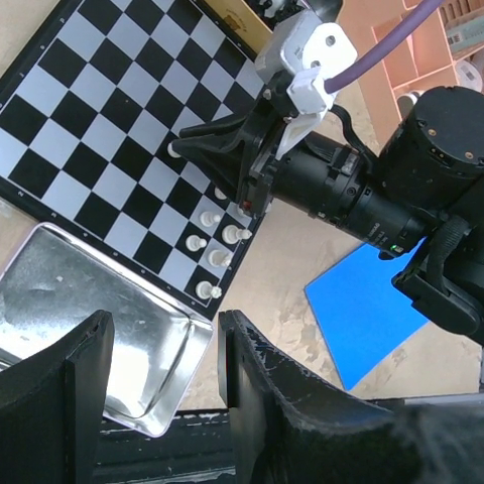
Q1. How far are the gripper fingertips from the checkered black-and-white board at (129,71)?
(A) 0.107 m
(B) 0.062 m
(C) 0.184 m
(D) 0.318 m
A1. (D) 0.318 m

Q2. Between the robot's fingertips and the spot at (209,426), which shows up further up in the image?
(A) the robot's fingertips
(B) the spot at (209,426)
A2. (A) the robot's fingertips

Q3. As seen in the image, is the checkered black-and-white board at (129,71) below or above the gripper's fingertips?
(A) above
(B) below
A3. (A) above

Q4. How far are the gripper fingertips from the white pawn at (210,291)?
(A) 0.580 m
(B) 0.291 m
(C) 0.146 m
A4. (B) 0.291 m

